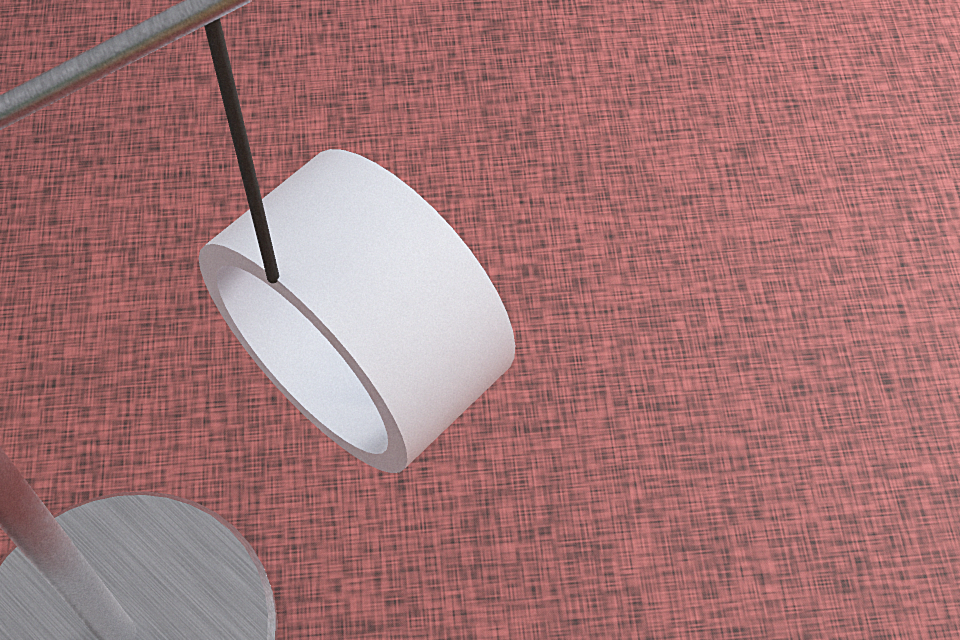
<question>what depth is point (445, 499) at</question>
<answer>23.6 inches</answer>
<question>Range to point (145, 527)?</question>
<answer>22.7 inches</answer>
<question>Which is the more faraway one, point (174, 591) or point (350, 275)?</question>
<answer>Point (174, 591)</answer>
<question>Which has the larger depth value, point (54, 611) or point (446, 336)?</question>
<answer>Point (54, 611)</answer>
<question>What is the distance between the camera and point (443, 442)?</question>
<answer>24.2 inches</answer>
